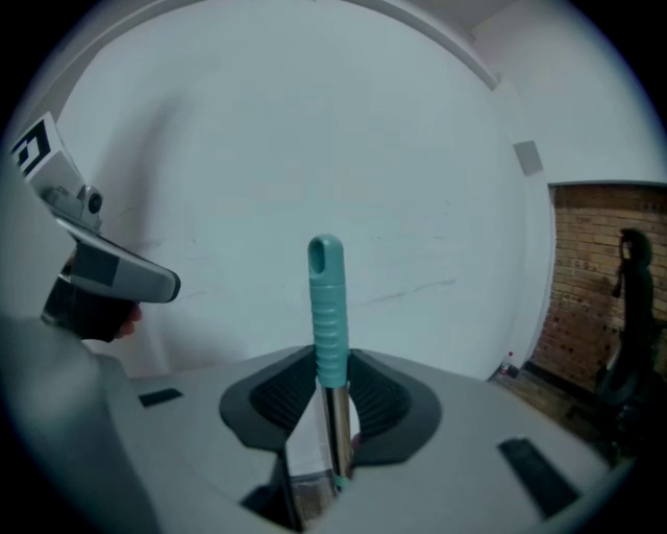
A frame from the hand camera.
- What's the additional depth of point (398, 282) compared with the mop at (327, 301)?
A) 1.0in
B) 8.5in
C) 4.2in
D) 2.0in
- B)
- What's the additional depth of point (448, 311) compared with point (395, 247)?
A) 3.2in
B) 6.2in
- A)
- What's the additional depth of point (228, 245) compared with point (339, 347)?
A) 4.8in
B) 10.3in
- A)
